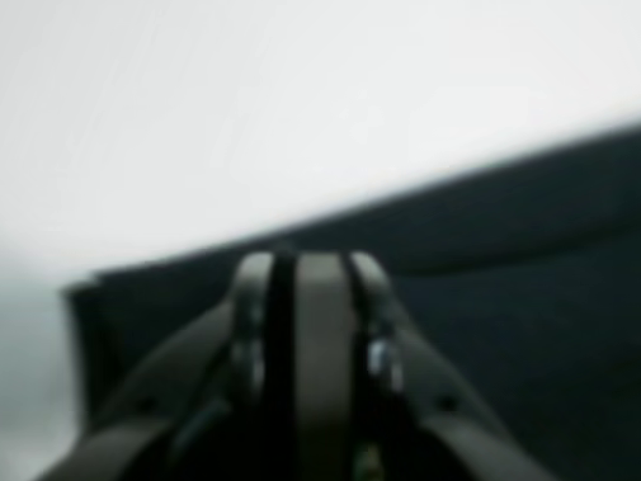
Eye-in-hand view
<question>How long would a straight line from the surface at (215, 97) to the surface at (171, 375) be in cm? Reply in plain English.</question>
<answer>Roughly 15 centimeters.</answer>
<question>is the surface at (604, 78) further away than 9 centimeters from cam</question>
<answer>yes</answer>
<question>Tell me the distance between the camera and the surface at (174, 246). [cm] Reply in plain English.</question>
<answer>It's 21 centimeters away.</answer>
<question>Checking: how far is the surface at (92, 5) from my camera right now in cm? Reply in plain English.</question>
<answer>23 centimeters.</answer>
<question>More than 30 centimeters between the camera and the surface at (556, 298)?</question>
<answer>no</answer>
